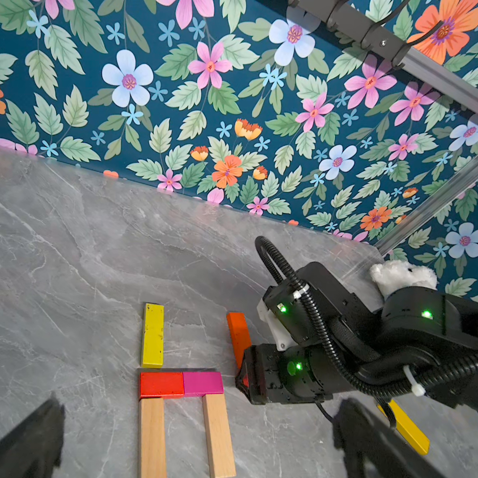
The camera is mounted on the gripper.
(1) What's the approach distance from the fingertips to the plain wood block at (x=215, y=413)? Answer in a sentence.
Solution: Moving straight along its axis, the tool tip reaches the level of the plain wood block at (x=215, y=413) after 18.6 centimetres.
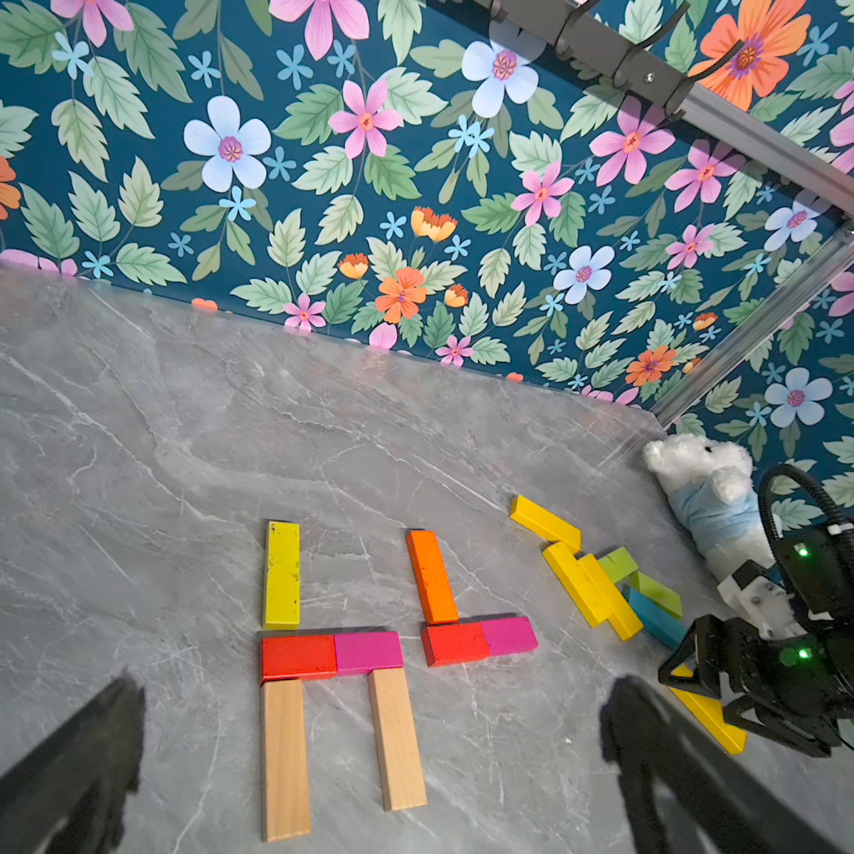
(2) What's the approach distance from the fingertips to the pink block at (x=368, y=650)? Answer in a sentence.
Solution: Moving straight along its axis, the tool tip reaches the level of the pink block at (x=368, y=650) after 22.0 centimetres.
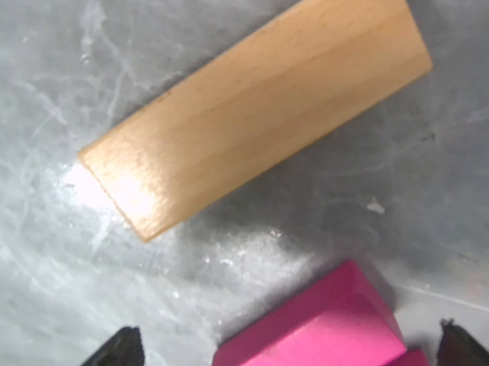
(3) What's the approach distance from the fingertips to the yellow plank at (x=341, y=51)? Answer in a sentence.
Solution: Moving straight along its axis, the tool tip reaches the level of the yellow plank at (x=341, y=51) after 2.1 centimetres.
